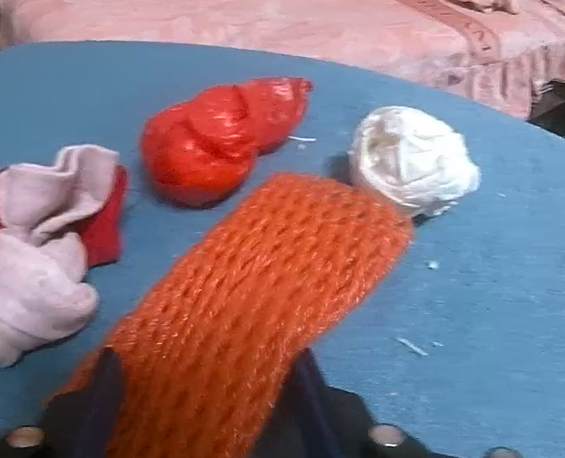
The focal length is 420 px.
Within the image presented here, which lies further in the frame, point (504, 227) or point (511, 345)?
point (504, 227)

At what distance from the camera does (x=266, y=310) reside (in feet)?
0.41

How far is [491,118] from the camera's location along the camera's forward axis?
0.866 feet

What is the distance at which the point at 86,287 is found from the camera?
12.5 cm

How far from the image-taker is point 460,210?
0.622ft

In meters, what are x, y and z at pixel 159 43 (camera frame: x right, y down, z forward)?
(-0.098, -0.159, 0.318)

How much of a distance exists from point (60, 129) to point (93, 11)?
0.43 meters

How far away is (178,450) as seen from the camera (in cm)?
9.9

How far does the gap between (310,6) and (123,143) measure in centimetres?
49.0

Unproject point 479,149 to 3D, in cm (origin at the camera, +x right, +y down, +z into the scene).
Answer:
(12.2, -4.9, 23.2)

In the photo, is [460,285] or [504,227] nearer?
[460,285]

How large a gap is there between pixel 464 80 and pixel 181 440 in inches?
28.44

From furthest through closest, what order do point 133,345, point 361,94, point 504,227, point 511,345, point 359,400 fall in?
1. point 361,94
2. point 504,227
3. point 511,345
4. point 133,345
5. point 359,400

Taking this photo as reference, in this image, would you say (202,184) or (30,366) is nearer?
(30,366)

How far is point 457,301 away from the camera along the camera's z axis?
15.2 centimetres

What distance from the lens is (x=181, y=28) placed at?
46.5cm

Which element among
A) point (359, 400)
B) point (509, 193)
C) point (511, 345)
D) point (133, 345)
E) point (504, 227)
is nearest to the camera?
point (359, 400)

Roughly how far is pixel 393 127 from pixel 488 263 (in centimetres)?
7.1

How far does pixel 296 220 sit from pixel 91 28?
1.590ft

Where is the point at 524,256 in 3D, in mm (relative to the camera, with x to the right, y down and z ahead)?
(115, 11, 173)

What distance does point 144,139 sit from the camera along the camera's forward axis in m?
0.17

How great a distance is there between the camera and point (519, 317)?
14.8 cm

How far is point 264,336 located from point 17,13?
0.95 meters
